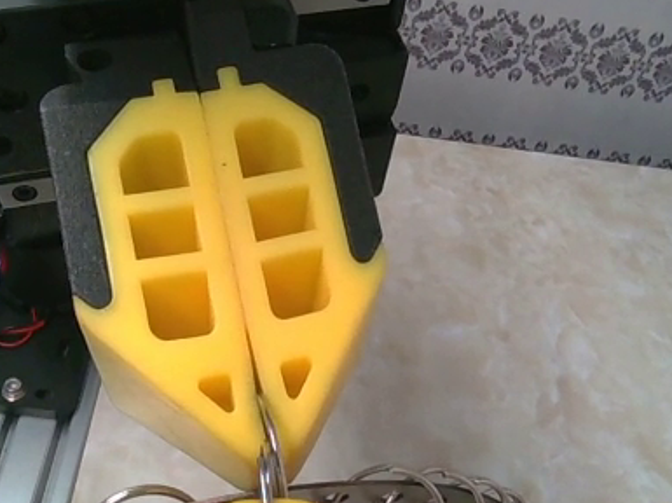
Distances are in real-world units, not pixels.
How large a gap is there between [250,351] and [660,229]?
2.005 feet

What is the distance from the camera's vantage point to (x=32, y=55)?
0.12 m

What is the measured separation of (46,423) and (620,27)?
2.039 feet

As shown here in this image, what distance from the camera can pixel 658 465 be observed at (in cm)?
44.7

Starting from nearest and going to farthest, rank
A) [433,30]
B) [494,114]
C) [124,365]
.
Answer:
1. [124,365]
2. [433,30]
3. [494,114]

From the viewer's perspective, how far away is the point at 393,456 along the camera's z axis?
411mm

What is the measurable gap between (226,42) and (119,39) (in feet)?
0.07

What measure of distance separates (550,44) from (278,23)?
0.63m

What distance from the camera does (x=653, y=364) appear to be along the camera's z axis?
51.3 cm

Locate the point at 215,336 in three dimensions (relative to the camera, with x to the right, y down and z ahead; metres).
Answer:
(-0.019, 0.013, 0.105)

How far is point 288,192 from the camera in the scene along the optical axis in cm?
11.4

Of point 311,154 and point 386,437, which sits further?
point 386,437

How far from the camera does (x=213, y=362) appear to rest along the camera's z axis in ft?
0.34

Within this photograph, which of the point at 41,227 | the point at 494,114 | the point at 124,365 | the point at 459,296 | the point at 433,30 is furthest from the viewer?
the point at 494,114

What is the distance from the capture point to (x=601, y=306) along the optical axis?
0.55 m

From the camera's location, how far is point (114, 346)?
101mm

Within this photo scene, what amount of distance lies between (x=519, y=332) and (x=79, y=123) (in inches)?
17.34

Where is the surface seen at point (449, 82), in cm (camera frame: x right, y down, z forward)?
(11.3, -17.1, 71.9)

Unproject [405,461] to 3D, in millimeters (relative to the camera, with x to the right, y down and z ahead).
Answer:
(41, 125, 410)

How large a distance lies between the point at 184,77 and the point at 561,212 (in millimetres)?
555

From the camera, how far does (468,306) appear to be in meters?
0.52

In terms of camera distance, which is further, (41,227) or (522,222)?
(522,222)

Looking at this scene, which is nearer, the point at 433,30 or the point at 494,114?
the point at 433,30
